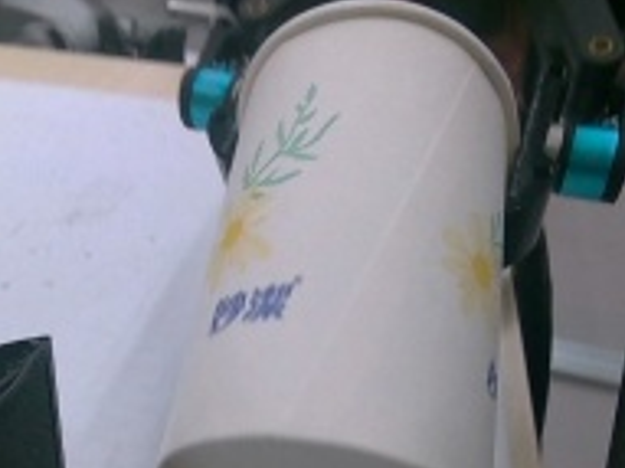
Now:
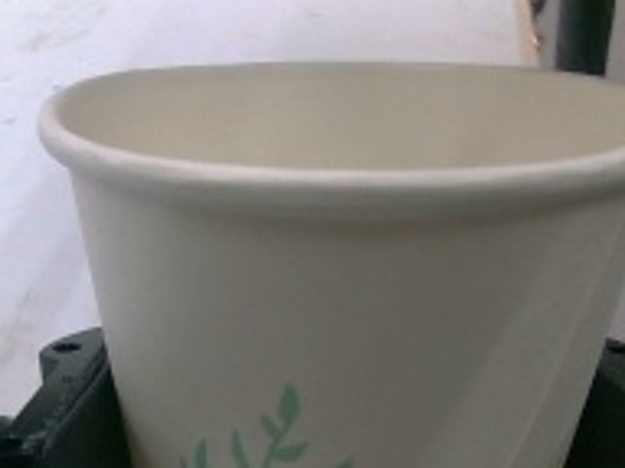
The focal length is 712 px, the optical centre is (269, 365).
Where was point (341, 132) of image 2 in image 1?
hidden
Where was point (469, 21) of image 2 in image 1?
hidden
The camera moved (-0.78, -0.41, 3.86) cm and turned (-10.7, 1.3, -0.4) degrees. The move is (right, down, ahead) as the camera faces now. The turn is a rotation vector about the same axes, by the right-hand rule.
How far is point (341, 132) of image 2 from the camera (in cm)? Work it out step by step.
Same point in image 1: hidden, so can't triangulate
Estimated depth: about 9.6 cm
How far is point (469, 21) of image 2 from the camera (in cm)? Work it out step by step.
Same point in image 1: hidden, so can't triangulate
Estimated depth: about 35.9 cm
